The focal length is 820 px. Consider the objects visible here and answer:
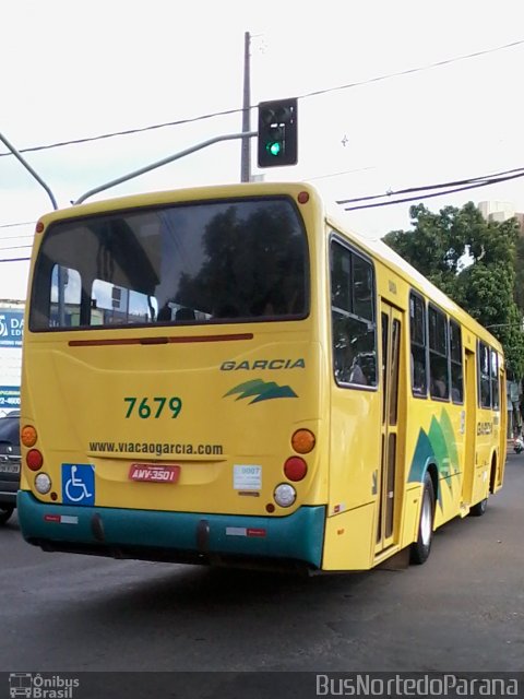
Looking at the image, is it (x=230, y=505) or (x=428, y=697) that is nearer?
(x=428, y=697)

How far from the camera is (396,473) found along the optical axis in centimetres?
781

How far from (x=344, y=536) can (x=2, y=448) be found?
6.98 meters

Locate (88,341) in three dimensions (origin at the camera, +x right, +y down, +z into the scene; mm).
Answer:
(-1349, -64, 6426)

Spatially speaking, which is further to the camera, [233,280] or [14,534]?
[14,534]

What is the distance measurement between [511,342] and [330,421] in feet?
98.3

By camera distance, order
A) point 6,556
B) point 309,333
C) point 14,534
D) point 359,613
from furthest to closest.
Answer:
point 14,534, point 6,556, point 359,613, point 309,333

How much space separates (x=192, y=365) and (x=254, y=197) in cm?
133

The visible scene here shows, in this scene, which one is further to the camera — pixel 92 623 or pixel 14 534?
pixel 14 534

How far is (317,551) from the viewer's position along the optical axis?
5.62 m

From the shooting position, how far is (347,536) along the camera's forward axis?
6.13 meters

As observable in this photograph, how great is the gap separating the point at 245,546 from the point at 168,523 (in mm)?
609

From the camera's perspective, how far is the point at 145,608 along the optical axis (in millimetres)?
6840

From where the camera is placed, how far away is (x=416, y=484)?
839 cm

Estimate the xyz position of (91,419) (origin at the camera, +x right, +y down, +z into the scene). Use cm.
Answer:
(-131, 54, 631)

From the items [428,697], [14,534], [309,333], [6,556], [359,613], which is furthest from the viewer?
[14,534]

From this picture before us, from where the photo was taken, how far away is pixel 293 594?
7.50 meters

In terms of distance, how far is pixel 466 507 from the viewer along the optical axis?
11.9 m

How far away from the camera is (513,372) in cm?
3453

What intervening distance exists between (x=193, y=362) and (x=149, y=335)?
0.44 m

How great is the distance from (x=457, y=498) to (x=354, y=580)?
3.41 meters

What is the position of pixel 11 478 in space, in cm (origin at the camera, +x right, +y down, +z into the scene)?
(-344, 178, 1131)

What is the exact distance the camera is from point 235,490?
5.82 meters
